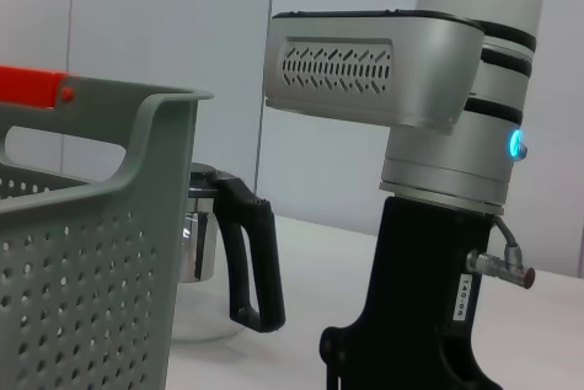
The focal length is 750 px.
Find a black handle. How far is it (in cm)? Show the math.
Pixel: (240, 210)
Endpoints: (238, 178), (262, 332)
Apparent size = √((262 − 238)² + (332 − 178)²) = 156 px
True size ≈ 10.8 cm
Depth = focal length × true size / apparent size = 750 × 10.8 / 156 = 51.9 cm
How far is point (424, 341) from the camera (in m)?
0.343
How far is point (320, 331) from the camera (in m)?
0.595
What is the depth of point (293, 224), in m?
0.936
